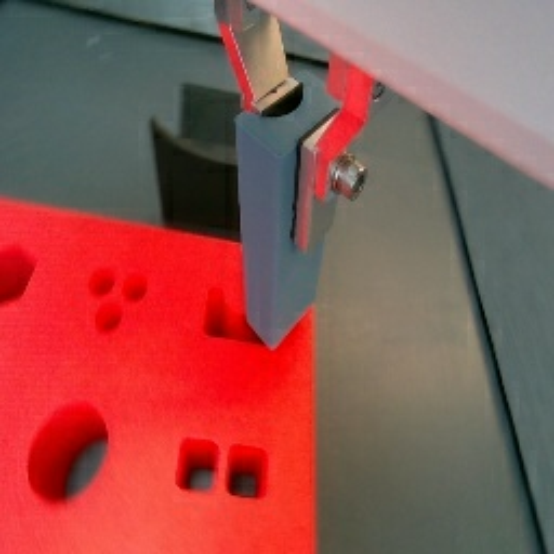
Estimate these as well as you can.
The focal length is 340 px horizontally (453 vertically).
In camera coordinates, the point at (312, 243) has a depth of 0.132 metres.
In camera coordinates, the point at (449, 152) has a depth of 0.383 metres.
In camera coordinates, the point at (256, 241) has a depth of 0.140 metres.
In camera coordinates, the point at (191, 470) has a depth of 0.193 metres.
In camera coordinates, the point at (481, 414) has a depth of 0.256 metres.
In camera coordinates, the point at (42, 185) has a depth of 0.294 metres.
